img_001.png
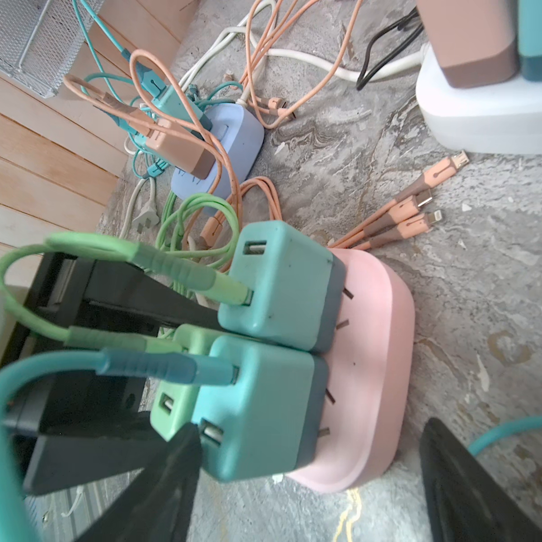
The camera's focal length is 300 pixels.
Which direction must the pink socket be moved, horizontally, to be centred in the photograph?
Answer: left
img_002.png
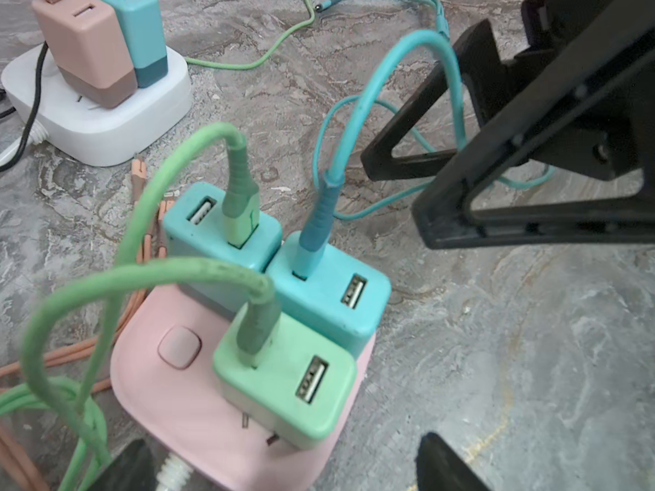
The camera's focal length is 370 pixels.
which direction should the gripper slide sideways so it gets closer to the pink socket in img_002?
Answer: left
